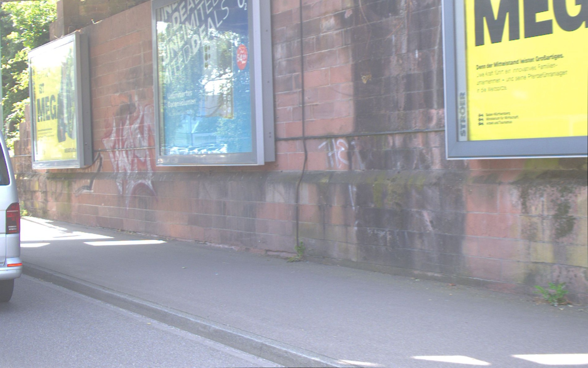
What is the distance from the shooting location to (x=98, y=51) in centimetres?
2121

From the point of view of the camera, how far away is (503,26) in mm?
9906

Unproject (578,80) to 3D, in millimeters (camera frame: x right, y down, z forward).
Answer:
(2496, -865, 9131)

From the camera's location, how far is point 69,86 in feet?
72.3

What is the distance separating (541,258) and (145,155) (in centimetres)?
975

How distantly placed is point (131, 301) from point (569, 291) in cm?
440

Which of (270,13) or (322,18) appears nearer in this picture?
(322,18)

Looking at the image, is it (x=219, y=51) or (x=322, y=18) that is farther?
(x=219, y=51)

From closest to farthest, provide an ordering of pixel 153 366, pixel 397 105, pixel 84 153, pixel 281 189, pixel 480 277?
pixel 153 366, pixel 480 277, pixel 397 105, pixel 281 189, pixel 84 153

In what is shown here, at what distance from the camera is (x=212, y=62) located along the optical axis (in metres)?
15.8

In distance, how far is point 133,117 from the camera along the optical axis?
63.5 feet

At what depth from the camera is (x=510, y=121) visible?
390 inches

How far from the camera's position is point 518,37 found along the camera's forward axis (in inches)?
383

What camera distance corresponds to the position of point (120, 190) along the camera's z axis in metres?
20.0

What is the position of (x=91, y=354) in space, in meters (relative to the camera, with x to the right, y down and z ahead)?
(-1.61, 1.39, 8.43)

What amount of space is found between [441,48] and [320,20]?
3058 millimetres

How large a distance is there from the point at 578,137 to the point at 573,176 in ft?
1.82

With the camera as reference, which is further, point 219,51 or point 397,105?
point 219,51

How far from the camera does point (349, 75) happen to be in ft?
41.8

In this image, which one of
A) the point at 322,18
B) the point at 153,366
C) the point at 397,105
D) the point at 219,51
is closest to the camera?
the point at 153,366

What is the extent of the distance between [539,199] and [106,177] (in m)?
12.6

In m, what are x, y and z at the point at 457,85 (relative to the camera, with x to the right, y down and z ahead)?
(1.66, -0.95, 10.57)

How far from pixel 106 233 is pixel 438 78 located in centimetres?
1097
